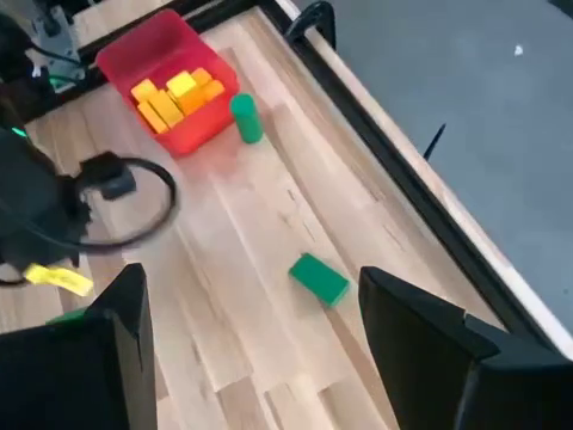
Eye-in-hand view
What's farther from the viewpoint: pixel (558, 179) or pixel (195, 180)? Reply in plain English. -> Pixel (558, 179) is deeper.
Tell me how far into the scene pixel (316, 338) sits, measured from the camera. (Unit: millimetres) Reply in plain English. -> That's 391 millimeters.
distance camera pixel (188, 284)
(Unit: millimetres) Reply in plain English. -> I'd say 430 millimeters.
